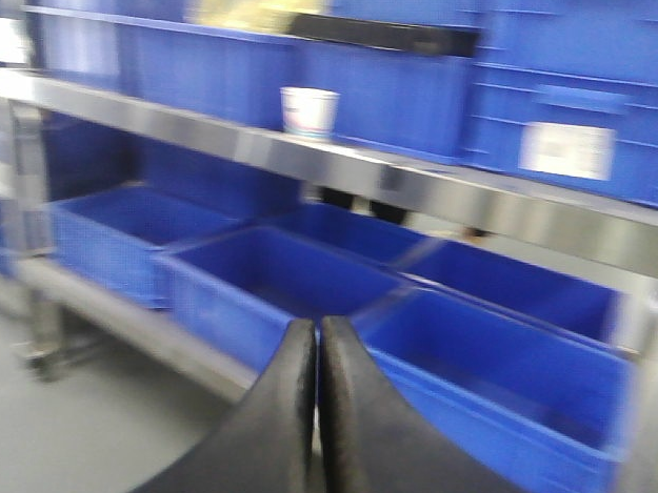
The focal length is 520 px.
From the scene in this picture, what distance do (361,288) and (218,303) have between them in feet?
1.125

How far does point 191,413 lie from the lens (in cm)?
158.3

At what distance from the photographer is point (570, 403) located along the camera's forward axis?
1.029 meters

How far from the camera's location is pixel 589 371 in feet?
3.251

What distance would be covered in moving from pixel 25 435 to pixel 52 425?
0.240ft

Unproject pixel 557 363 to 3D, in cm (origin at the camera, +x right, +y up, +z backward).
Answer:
(43.8, -22.4, -102.3)

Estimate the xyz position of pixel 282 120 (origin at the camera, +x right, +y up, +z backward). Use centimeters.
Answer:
(-9.1, 24.9, -100.6)

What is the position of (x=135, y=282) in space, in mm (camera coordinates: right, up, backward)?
(-477, -88, -1274)

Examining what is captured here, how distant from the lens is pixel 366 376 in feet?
0.293

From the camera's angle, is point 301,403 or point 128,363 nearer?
point 301,403

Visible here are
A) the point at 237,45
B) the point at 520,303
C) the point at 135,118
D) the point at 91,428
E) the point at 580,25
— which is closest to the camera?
the point at 580,25

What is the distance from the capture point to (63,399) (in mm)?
1633

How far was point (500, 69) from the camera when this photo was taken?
0.785 m

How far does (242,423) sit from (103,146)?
5.687 ft

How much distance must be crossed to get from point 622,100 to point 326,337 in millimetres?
759

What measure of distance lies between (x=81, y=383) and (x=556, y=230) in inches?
61.64

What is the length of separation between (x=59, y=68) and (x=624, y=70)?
1297 millimetres

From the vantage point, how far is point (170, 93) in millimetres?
1093

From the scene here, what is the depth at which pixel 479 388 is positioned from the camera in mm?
1106

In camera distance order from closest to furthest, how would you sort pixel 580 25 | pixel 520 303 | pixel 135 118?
pixel 580 25, pixel 135 118, pixel 520 303

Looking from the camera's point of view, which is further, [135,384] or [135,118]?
[135,384]

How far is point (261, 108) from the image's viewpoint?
3.185 ft

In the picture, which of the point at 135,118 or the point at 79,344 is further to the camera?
the point at 79,344
